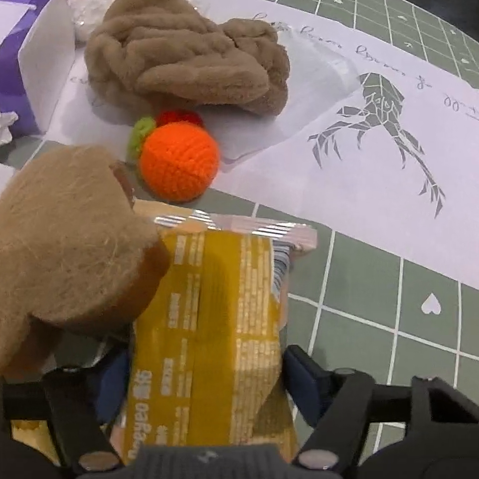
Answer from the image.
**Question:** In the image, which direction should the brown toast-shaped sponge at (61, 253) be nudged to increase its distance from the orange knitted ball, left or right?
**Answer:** left

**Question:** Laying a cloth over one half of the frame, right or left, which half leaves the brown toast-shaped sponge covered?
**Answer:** left

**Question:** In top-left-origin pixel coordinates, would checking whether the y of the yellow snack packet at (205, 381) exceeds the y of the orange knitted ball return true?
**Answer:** yes

